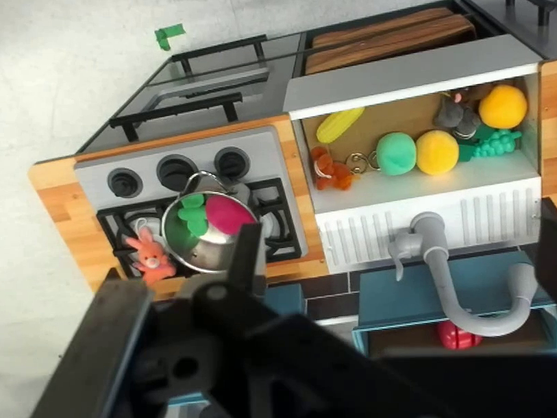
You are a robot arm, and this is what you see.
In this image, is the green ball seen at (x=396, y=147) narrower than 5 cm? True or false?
false

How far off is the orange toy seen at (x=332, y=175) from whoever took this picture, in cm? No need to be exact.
79 cm

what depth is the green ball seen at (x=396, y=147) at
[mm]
776 mm

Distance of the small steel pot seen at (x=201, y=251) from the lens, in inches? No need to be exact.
27 in

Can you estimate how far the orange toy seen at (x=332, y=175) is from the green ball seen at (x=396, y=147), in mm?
107 mm

